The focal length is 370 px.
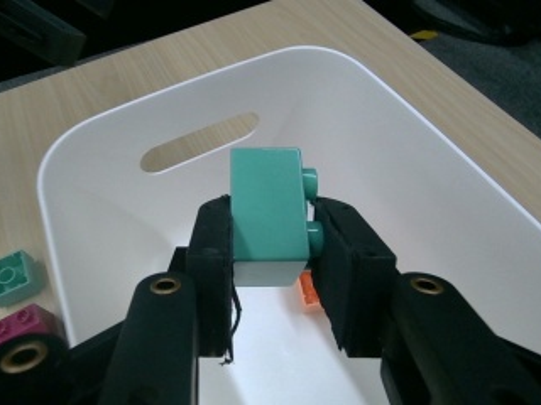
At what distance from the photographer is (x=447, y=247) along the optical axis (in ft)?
0.688

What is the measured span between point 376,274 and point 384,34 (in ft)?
1.532

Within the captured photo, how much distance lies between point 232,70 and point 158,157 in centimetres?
17.7

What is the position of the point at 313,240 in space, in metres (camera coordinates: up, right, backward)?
(-0.010, 0.011, -0.096)

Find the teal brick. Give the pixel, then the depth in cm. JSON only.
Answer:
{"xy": [267, 210], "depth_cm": 9.7}

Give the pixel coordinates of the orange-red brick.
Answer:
(310, 294)

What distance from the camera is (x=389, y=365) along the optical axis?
0.245 feet

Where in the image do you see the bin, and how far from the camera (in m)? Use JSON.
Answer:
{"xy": [474, 220], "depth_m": 0.186}

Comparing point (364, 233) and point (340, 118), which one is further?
point (340, 118)

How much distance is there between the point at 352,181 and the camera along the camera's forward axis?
258 millimetres

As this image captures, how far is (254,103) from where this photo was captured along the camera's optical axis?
232 mm

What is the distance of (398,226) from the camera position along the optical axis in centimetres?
23.8

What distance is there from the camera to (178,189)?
25.8cm

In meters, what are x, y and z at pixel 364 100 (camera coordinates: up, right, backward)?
(0.059, 0.053, -0.215)

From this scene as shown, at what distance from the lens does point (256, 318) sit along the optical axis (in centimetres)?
27.5

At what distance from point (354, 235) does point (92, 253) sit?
151 mm

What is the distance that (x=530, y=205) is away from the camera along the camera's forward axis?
344 millimetres

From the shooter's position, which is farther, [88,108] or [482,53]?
[482,53]

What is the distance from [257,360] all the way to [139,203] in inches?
5.44

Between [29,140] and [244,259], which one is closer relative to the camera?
[244,259]
